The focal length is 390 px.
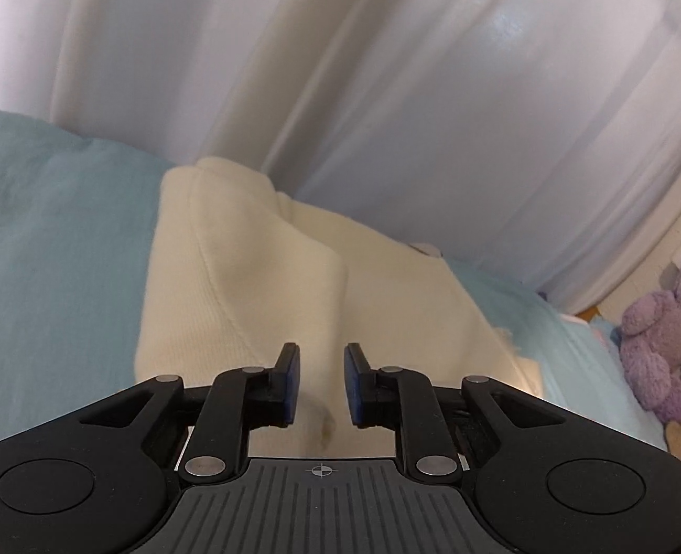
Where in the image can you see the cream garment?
(267, 299)

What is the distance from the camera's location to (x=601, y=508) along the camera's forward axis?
0.147ft

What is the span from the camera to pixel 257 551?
4.3 centimetres

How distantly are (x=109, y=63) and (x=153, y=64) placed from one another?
43 mm

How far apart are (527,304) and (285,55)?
42.8cm

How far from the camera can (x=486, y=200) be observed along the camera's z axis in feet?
1.78

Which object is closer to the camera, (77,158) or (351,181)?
(77,158)

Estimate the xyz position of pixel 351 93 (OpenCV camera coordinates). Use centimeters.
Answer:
(1.3, -19.1, 37.8)

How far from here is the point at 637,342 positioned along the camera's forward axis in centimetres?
54.0

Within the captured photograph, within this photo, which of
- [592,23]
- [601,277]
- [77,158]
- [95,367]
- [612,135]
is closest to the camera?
[95,367]

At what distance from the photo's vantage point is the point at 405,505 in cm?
5.3

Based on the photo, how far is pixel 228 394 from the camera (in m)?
0.09

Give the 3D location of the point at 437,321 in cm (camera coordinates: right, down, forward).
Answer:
(8.5, 3.9, 33.4)

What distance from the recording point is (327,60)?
0.31 meters

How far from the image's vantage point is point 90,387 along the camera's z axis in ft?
0.55

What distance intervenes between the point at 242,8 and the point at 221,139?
12.6 centimetres

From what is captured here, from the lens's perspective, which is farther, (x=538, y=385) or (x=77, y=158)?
(x=538, y=385)

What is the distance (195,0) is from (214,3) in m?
0.02
